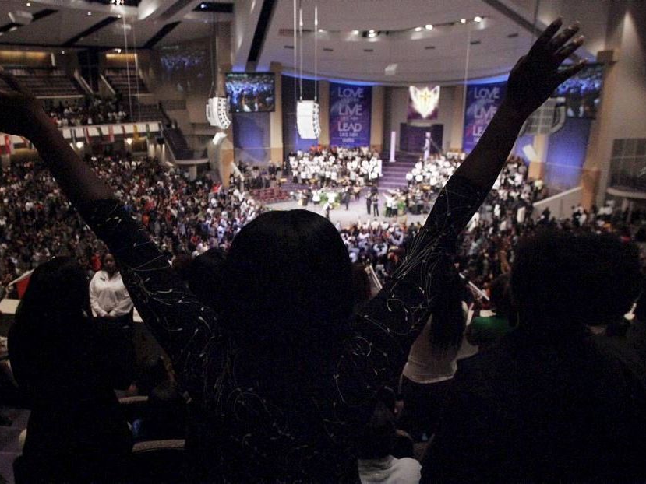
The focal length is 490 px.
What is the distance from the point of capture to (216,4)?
53.2ft

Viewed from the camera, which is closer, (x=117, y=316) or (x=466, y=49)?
(x=117, y=316)

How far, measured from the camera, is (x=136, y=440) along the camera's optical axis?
5.21 feet

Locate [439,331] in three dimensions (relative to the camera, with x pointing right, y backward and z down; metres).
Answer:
(0.50, -2.18, 0.39)

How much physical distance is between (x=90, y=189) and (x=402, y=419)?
67.1 inches

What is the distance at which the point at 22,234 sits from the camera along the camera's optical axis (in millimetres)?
9665

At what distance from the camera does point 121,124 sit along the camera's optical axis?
20.1 meters

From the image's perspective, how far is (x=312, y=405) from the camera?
25.0 inches

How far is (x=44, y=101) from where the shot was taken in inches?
830

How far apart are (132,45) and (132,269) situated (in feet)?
82.2

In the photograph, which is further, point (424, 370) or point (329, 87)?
point (329, 87)

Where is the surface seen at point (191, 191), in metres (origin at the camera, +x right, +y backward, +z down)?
(-4.58, -16.89, -1.75)

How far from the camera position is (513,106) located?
80 centimetres

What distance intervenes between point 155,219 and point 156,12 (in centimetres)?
607

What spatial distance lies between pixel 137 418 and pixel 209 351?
1157 mm

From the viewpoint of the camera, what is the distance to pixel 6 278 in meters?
7.57

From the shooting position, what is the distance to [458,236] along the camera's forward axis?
2.55 feet

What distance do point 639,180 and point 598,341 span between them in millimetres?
16270

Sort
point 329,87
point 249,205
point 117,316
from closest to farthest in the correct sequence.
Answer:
point 117,316 < point 249,205 < point 329,87

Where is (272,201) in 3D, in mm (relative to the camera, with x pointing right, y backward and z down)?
(-1885, -18160, -1516)

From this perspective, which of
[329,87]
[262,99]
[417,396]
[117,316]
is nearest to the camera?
[417,396]

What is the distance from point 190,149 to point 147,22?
232 inches

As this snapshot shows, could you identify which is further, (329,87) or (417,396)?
(329,87)
